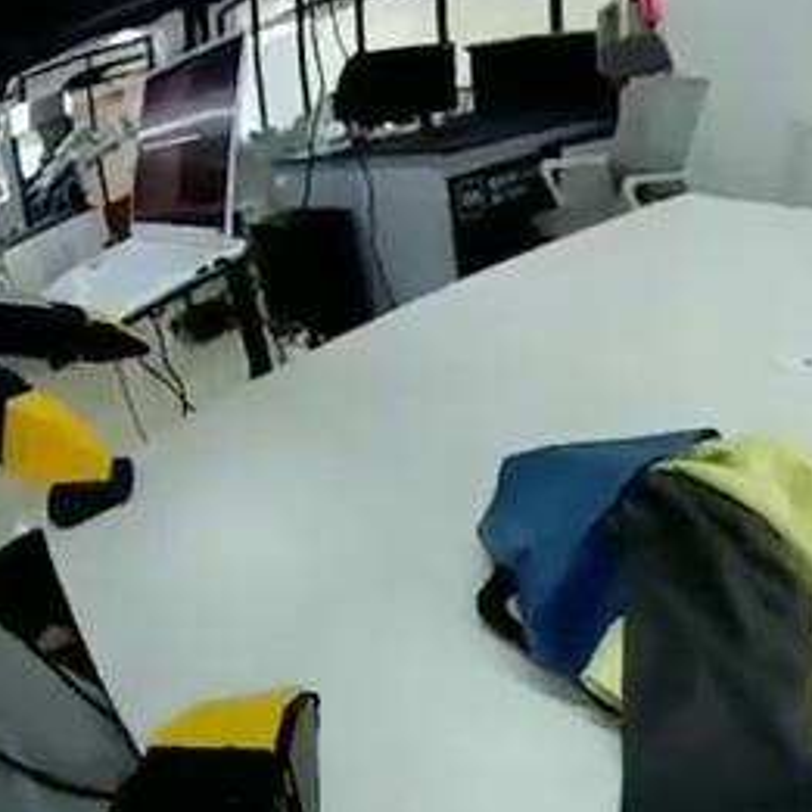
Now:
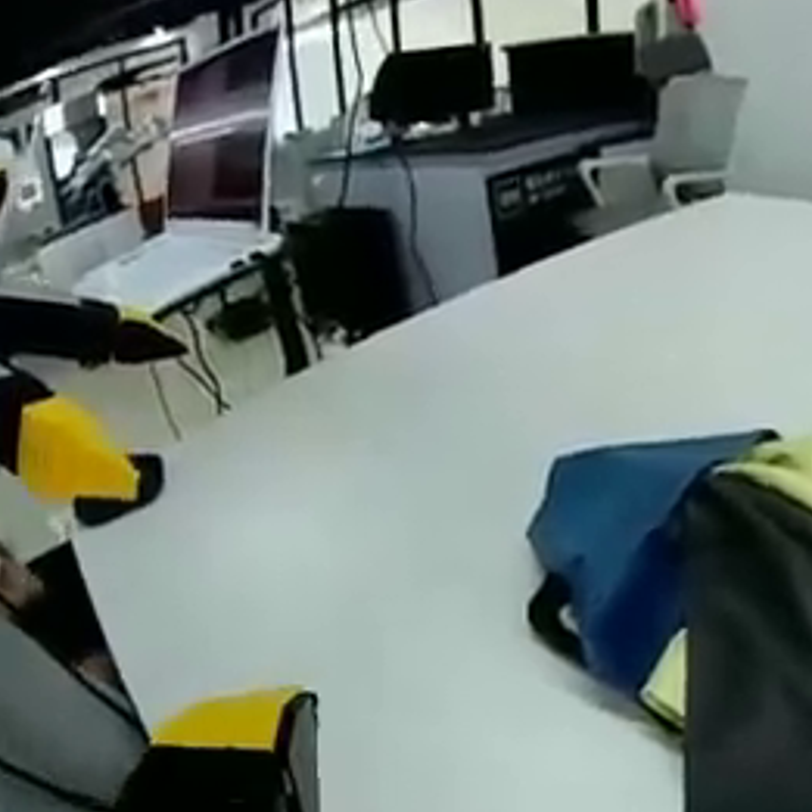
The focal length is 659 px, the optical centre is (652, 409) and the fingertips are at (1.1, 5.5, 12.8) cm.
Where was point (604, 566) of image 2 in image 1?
[548, 559]
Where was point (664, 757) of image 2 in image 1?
[604, 740]
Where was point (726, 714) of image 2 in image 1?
[660, 697]
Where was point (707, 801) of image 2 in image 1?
[644, 780]
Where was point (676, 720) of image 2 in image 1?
[615, 703]
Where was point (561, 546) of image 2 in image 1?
[509, 540]
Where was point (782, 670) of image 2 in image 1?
[713, 656]
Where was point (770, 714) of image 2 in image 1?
[702, 697]
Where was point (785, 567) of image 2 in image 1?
[715, 559]
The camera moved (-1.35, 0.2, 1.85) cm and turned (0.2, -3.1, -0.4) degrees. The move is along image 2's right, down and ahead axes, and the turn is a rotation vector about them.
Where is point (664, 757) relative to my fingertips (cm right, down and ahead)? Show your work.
Same point in image 1: (604, 740)
Lens distortion: too large to triangulate
Depth by eye ≈ 26.1 cm
Right of the camera ≈ 0.5 cm
Down from the camera ≈ 15.3 cm
From the fingertips = (right, down, depth) - fingertips = (0.5, 15.3, 26.1) - (1.1, 5.5, 12.8) = (-0.6, 9.8, 13.3) cm
Between the fingers? no
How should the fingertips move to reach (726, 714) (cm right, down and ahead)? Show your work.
Same point in image 1: (660, 697)
Lens distortion: too large to triangulate
Depth by eye ≈ 25.5 cm
Right of the camera ≈ 3.1 cm
Down from the camera ≈ 12.8 cm
From the fingertips = (right, down, depth) - fingertips = (3.1, 12.8, 25.5) - (1.1, 5.5, 12.8) = (2.0, 7.3, 12.7) cm
Between the fingers? no
